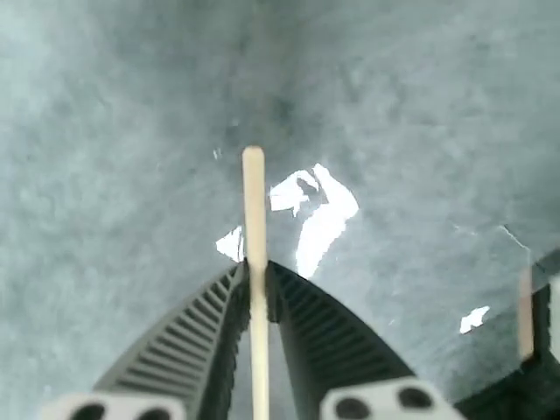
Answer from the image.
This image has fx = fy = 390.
In the depth comparison of the spot at (380, 274) and the spot at (201, 56), the closer one is the spot at (201, 56).
The distance between the lens and the spot at (114, 394) is 7.6 centimeters.
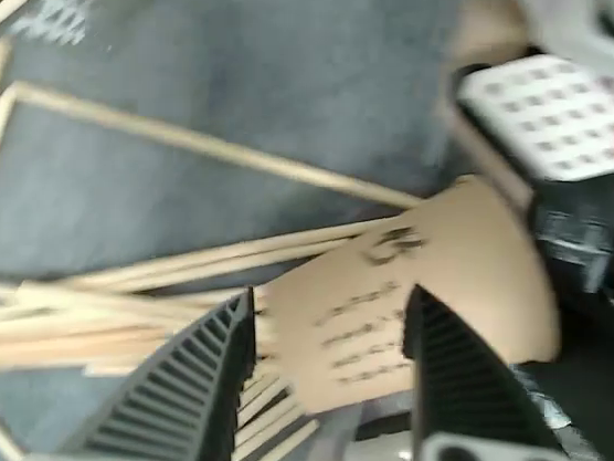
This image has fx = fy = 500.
In the depth comparison of the spot at (131, 443) and the pale wooden chopsticks near (110, 301), the closer one is the spot at (131, 443).
The distance between the lens and the tan paper cup near (430, 278) is 15.8 centimeters.
